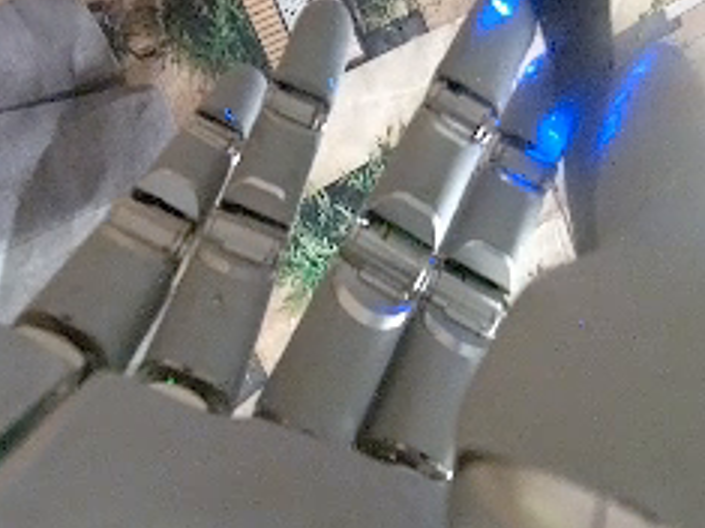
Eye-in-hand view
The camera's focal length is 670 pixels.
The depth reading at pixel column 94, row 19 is 49.2 cm.
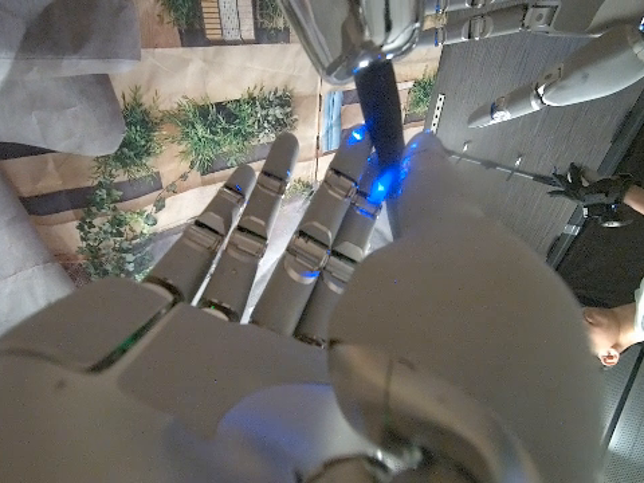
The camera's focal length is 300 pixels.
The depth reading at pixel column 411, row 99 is 86.5 cm.
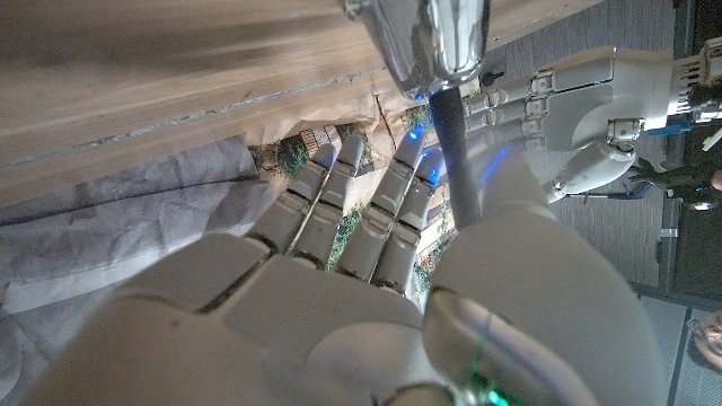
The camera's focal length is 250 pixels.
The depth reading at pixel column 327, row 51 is 18.3 cm.
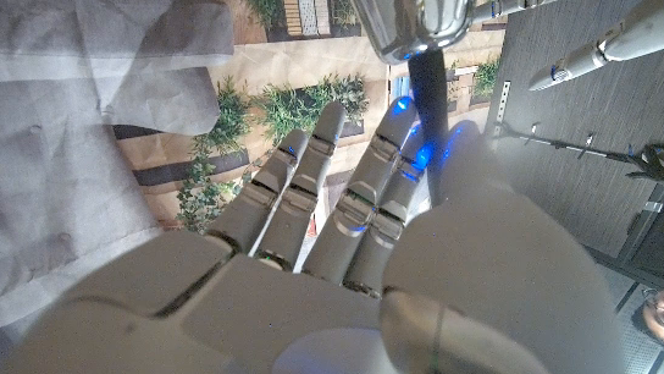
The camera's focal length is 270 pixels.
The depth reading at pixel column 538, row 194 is 173.8 cm.
